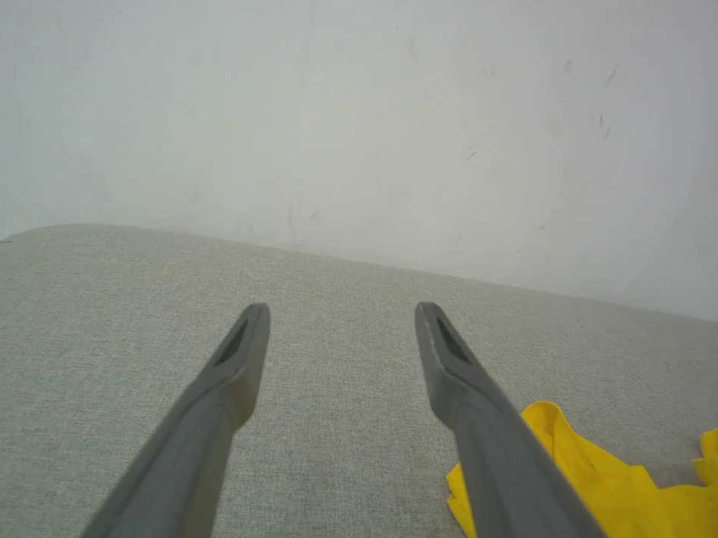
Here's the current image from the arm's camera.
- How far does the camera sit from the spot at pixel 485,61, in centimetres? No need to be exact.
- 45 cm
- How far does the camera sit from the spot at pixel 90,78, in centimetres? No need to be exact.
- 43 cm
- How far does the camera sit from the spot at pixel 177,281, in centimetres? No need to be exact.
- 32 cm
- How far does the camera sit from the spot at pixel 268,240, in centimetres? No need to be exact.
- 57 cm
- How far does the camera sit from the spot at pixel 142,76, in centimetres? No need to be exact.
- 44 cm
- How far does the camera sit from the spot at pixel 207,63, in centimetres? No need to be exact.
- 44 cm
